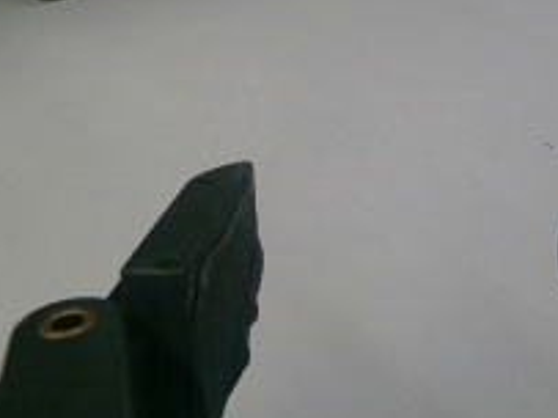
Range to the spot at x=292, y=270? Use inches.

7.8 inches

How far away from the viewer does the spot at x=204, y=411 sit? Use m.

0.075 metres

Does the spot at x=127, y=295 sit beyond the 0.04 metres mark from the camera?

yes

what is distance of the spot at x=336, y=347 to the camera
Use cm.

17.7 centimetres

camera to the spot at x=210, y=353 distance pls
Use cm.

7.6 centimetres

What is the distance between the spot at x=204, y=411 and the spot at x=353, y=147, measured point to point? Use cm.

17.3 centimetres

